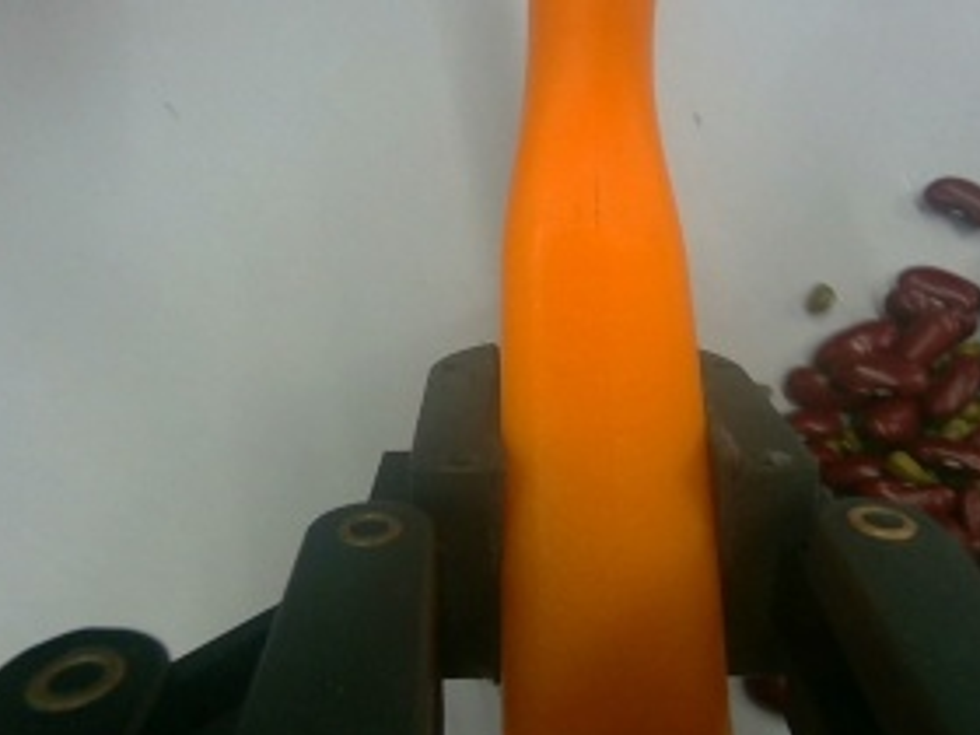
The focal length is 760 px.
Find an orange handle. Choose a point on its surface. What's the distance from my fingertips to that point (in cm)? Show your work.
Where the fingertips would meet: at (583, 463), depth ≈ 11.2 cm
Orange handle: at (596, 435), depth ≈ 8.3 cm
Forward = object depth - fingertip depth = 8.3 - 11.2 = -2.9 cm
Right of the fingertips ≈ -0.1 cm
Down from the fingertips ≈ -0.5 cm
Distance = sqrt(forward^2 + right^2 + down^2) = sqrt((-2.9)^2 + (-0.1)^2 + (-0.5)^2) = 2.9 cm
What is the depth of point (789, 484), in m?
0.08
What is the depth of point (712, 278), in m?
0.16
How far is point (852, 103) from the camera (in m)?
0.16
